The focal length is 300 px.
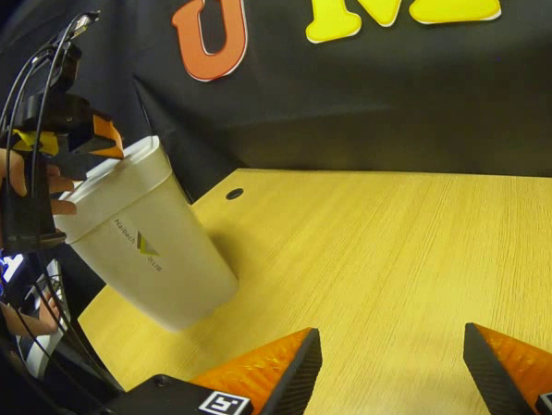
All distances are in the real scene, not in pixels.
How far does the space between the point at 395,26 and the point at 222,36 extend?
449mm

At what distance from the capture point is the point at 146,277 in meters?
0.418

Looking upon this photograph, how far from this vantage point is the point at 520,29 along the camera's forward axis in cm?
25.5

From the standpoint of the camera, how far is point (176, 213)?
1.343ft

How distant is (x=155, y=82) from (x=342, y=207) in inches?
33.31

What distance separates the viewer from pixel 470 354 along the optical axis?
109 millimetres

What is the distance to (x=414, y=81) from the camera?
44.3cm

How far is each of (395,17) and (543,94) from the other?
11.75 inches

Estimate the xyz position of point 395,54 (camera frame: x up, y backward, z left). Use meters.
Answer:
(0.309, -0.427, -0.184)

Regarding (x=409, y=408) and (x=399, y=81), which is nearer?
(x=409, y=408)

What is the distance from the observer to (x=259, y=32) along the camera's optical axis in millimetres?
567

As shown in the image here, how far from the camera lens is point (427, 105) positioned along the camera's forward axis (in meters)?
0.461

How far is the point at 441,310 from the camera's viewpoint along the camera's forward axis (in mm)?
317

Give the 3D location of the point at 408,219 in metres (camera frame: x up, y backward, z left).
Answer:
(-0.025, -0.502, -0.240)

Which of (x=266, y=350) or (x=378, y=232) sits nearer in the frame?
(x=266, y=350)

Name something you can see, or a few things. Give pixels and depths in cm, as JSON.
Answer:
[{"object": "table", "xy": [447, 257], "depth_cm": 38.6}, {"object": "white bin", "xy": [147, 252], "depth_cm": 40.4}]

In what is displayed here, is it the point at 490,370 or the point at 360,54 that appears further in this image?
the point at 360,54

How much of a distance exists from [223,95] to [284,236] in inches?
18.44
